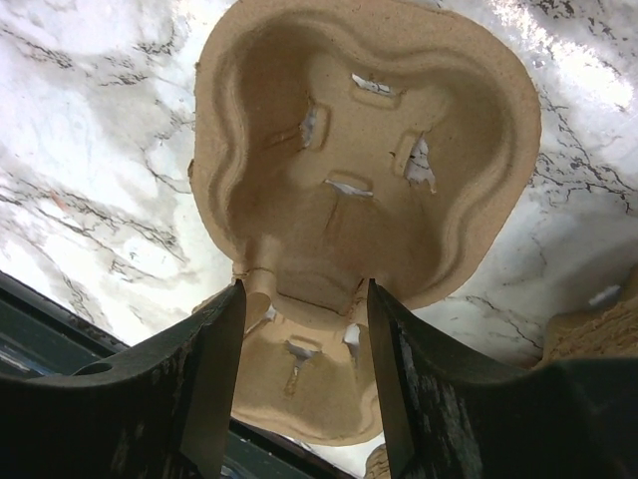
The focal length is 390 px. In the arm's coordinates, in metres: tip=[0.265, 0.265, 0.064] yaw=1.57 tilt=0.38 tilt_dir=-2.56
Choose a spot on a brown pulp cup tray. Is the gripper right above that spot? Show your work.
Brown pulp cup tray: pixel (369, 130)
Where the gripper would land: (306, 291)
Gap right in the image: about 0.017 m
Gap up in the image: about 0.050 m
Image right, in the arm's axes = (cos(yaw), sin(yaw)) = (cos(1.57), sin(1.57)) = (0.001, 1.000)
Image up, in the arm's axes = (-sin(yaw), cos(yaw)) = (-1.000, 0.001)
Move = gap right * image right + gap up * image up = 0.017 * (0.001, 1.000) + 0.050 * (-1.000, 0.001) = (-0.050, 0.017) m
Target = tip + move = (0.265, 0.265) + (-0.050, 0.017) = (0.215, 0.282) m
Length of the move = sqrt((-0.050)^2 + 0.017^2) = 0.053 m
Lined up (within 0.02 m)? 0.053 >= 0.02, so no
